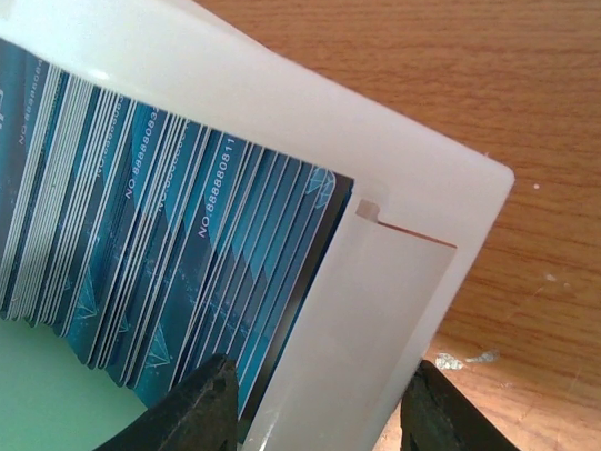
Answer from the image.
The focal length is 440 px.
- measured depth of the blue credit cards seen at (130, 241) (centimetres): 12
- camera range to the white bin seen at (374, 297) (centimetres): 8
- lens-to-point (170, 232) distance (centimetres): 12
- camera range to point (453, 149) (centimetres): 8
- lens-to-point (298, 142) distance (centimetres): 7
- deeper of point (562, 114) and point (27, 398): point (27, 398)
